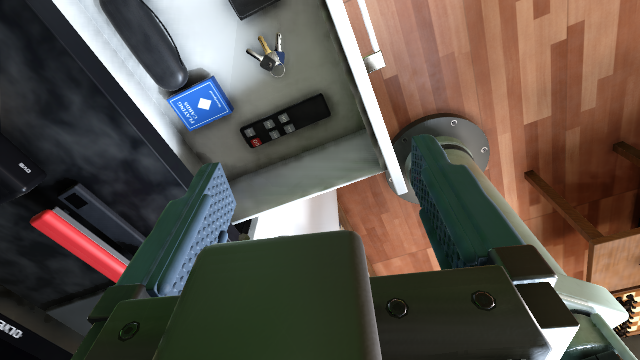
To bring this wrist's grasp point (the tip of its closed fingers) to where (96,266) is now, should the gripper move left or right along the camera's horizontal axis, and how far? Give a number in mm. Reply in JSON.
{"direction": "left", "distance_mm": 273}

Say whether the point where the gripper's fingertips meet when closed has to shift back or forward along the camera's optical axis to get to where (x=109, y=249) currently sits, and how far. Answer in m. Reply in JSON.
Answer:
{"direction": "forward", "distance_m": 0.227}

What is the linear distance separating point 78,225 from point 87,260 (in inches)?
1.73

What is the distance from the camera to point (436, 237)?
121 millimetres

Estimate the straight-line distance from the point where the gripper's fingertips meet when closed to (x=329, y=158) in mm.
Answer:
389

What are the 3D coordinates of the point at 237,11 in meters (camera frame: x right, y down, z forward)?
(-0.122, -0.250, 0.453)

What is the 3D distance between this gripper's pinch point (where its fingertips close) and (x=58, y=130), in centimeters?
34.4

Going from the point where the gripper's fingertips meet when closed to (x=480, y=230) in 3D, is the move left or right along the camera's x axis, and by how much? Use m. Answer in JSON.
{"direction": "right", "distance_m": 0.049}

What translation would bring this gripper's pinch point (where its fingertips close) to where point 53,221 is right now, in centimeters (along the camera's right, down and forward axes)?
(-29.3, 5.0, 17.9)

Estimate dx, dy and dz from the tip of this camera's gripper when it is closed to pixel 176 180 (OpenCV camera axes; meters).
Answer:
(-0.176, 0.005, 0.218)

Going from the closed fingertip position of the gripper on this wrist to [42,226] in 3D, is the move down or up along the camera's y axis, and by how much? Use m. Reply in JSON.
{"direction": "down", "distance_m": 0.055}

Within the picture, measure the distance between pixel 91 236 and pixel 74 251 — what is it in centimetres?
2.2

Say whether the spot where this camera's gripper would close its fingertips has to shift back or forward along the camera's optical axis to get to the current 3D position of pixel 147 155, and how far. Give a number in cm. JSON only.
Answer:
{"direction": "forward", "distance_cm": 19.8}

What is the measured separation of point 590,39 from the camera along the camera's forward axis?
117.1cm

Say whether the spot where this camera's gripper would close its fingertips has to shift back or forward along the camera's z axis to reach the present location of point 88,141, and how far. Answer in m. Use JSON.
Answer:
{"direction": "forward", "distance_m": 0.188}

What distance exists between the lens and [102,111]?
0.326m

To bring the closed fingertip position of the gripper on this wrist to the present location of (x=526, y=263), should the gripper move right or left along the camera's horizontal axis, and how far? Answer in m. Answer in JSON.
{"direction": "right", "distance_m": 0.054}

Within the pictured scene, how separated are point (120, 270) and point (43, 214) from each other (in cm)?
10.4

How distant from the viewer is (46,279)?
48.2 cm

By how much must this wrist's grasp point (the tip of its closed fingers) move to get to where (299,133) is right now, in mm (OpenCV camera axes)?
(-38, -85, 426)
